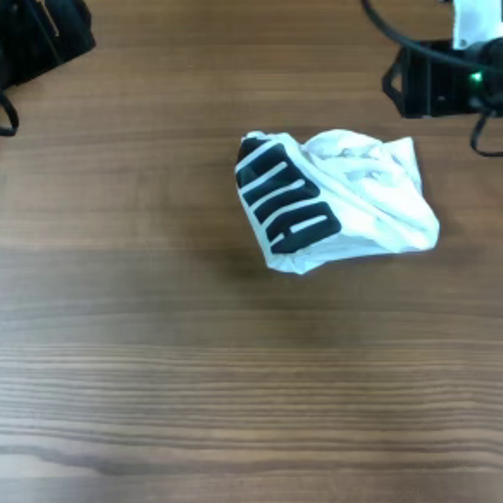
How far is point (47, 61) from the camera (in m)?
0.601
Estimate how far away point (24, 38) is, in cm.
59.8
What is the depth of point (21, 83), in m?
0.619
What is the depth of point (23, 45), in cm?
60.0
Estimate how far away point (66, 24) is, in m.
0.608
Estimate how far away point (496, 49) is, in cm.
65.6
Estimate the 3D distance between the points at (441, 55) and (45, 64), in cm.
34.1
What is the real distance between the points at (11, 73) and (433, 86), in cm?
35.9
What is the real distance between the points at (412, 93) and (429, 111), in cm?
2.5
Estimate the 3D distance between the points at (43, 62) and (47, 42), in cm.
1.6
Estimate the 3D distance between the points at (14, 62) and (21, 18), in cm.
3.4
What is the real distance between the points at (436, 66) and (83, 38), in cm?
30.6
